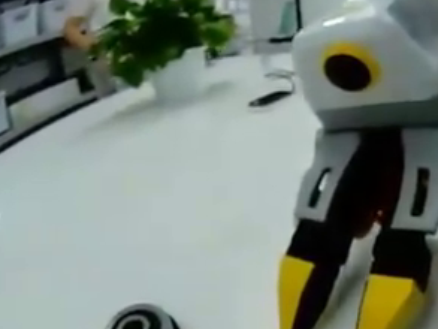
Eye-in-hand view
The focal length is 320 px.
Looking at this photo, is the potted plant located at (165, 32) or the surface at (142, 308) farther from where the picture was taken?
potted plant located at (165, 32)
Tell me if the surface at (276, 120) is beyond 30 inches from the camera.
no
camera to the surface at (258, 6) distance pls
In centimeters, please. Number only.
489.8
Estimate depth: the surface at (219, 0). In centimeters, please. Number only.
377.9
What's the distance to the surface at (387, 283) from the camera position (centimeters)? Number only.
11.0
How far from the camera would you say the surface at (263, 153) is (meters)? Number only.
0.377
